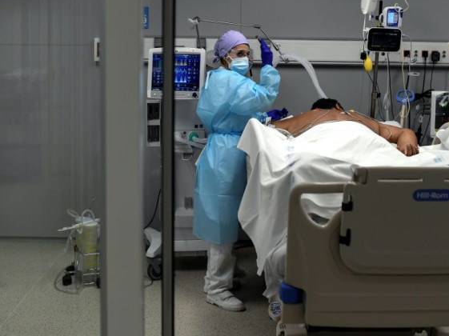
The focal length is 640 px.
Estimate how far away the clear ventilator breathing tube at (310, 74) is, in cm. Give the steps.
Opposite edges: (276, 59), (327, 97)
Physical size ~ 40.2 cm
Size in pixels = sqrt((327 - 276)**2 + (97 - 59)**2) = 64 px
Depth = focal length * physical size / size in pixels = 640 * 40.2 / 64 = 402.0 cm
